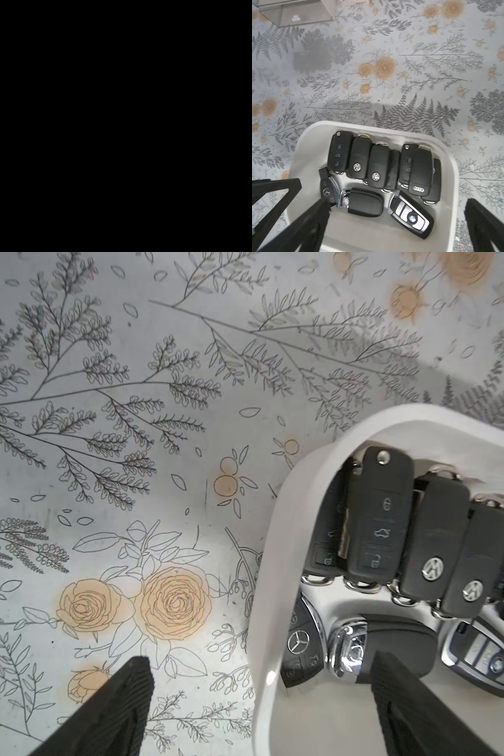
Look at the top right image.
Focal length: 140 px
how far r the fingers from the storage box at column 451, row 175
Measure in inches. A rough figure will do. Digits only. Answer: 5
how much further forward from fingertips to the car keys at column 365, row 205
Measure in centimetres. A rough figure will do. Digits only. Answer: 10
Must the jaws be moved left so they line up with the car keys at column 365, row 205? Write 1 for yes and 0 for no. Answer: 1
